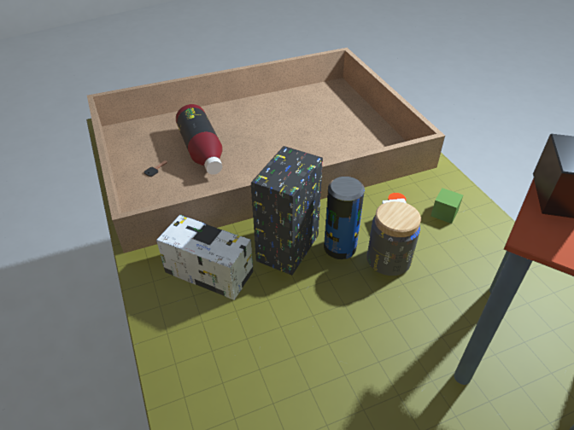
### Camera-to-jar at column 393, row 238 range, in mm? Number only.
700

### dist the jar at column 393, row 238 to the point at column 102, row 119, in mm? Number only.
690

### camera to the point at column 102, row 119 distance pls
(Unit: mm) Number only.
1046

### What's the distance to the block at column 447, row 205 from the camera position, in mm? Number only.
822

### In this picture, how far from the camera is the box at column 206, row 256, in mm? Number only.
689

### Find the distance between the point at column 312, row 142 and the camera. (Unit: mm) Number only.
1013

### Determine whether the point at column 227, row 66 is located at a distance greater than 4400mm from the camera. (Y/N)
N

### What depth does the camera see the point at column 126, row 160 at, in mm? Number only.
968

